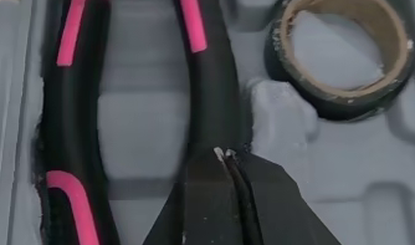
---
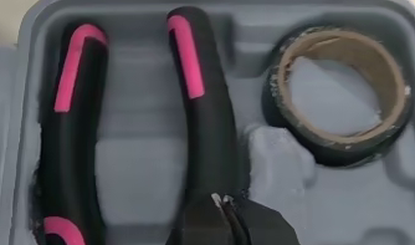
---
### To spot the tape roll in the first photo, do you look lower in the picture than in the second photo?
no

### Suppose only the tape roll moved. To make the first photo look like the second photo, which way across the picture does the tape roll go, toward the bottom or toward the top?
toward the bottom

